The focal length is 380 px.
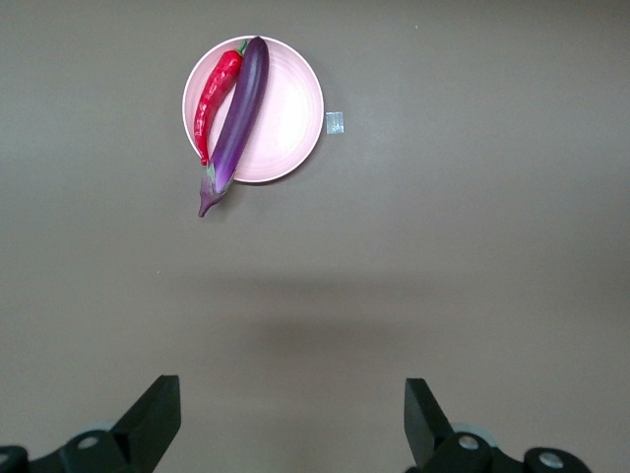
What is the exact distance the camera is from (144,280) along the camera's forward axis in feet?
1.939

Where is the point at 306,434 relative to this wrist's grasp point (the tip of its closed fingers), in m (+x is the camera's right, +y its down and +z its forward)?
(-0.008, 0.249, 0.447)

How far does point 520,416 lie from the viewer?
0.595m

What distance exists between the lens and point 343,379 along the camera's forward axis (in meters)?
0.598

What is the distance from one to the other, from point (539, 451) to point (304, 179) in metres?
0.492

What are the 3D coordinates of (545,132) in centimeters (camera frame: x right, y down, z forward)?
(32.7, -15.5, 54.3)

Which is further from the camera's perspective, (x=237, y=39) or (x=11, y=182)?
(x=11, y=182)

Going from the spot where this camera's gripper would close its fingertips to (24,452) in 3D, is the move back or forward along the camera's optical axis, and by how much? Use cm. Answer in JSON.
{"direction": "back", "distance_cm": 6.5}

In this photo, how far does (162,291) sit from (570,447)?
0.687 metres

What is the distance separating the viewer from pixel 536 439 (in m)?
0.598

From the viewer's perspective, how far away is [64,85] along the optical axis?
1.837ft

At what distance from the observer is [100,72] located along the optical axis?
21.88 inches

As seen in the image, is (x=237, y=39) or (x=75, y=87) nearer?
(x=237, y=39)

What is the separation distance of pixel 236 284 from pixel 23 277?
34.2 centimetres

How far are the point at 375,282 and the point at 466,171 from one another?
0.685 ft

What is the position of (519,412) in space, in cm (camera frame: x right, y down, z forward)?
(31.6, 26.9, 59.4)

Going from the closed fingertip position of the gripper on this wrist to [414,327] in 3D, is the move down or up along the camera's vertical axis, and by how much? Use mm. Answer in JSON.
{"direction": "down", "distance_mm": 71}

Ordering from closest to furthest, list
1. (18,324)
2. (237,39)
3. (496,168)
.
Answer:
(237,39) < (496,168) < (18,324)

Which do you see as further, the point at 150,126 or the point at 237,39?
the point at 150,126

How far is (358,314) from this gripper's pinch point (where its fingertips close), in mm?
430

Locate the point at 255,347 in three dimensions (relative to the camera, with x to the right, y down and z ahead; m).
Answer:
(-0.098, 0.167, 0.597)

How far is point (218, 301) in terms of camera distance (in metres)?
0.591

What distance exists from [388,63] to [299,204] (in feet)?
0.777

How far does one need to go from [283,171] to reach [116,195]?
0.261 m

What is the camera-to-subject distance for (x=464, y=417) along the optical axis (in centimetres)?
59.8

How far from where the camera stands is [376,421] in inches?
23.80

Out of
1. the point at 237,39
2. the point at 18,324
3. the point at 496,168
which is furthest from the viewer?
the point at 18,324
